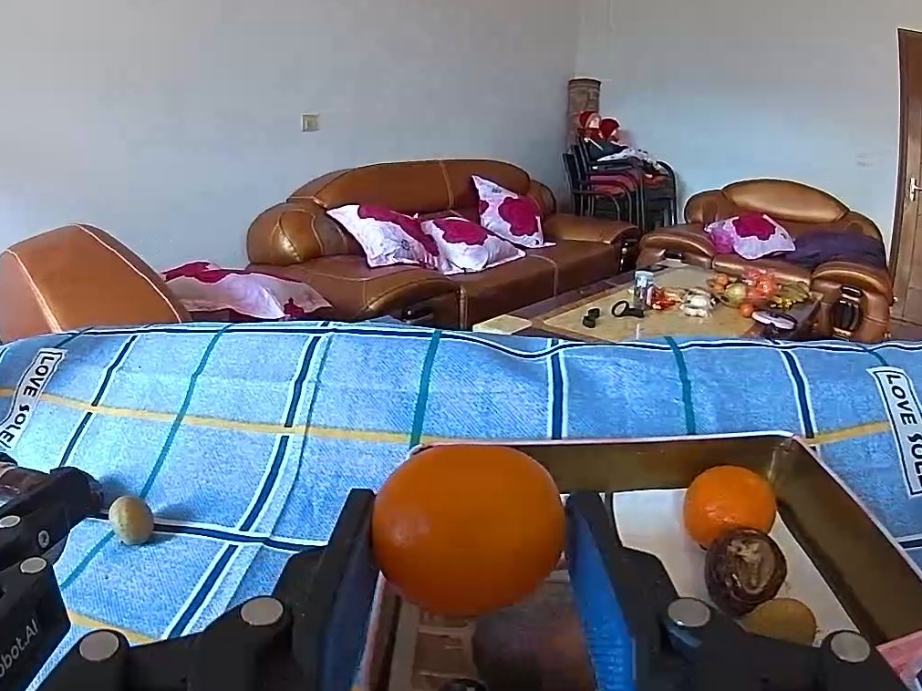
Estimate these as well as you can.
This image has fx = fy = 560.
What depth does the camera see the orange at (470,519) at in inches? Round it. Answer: Its depth is about 4 inches.
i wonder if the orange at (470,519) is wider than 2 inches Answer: No.
